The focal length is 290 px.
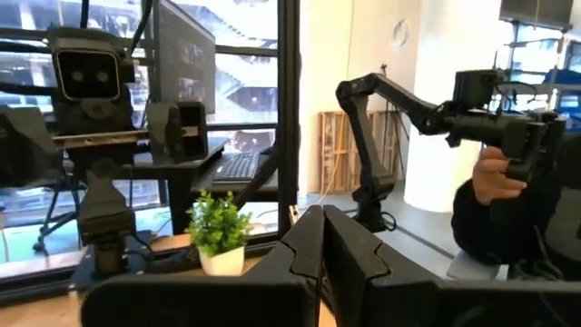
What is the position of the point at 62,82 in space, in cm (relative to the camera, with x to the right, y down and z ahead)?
(-19.4, -7.1, 24.4)

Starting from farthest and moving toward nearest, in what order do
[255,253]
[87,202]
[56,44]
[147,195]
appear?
[147,195]
[255,253]
[87,202]
[56,44]

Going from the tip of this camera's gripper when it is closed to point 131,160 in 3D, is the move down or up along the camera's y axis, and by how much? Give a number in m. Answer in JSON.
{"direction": "up", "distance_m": 0.025}

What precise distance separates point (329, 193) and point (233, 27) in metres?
2.26

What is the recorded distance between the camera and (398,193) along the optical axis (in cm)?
399.2

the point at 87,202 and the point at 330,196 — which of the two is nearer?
the point at 87,202

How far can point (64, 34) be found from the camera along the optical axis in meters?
0.25

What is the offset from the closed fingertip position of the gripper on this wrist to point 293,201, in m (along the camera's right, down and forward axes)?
(-0.009, 0.060, 0.565)

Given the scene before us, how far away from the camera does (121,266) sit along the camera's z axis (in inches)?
22.29

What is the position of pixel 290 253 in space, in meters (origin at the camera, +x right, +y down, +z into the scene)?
(-0.001, 0.020, 0.068)

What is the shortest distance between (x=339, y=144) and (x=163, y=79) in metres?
3.06

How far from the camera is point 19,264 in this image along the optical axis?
0.61 metres

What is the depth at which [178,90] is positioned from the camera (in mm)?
1001

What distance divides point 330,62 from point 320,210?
11.368ft

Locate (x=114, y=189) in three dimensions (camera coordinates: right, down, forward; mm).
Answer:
(-342, 44, 559)

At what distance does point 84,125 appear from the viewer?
0.25m

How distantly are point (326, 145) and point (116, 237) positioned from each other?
10.787 ft

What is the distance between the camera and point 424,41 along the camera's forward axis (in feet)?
10.19

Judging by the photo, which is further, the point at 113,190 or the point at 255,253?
the point at 255,253

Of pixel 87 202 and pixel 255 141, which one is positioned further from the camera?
pixel 255 141

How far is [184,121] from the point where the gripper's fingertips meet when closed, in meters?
0.22

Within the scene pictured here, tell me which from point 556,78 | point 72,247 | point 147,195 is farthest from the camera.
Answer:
point 556,78

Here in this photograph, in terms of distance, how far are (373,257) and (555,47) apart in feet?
17.10

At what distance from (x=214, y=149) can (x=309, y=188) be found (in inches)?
102.72

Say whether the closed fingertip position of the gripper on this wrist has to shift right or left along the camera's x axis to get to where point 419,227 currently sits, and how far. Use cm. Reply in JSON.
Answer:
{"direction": "right", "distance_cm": 125.4}

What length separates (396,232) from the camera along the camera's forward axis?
2828 mm

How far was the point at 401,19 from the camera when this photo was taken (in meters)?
3.23
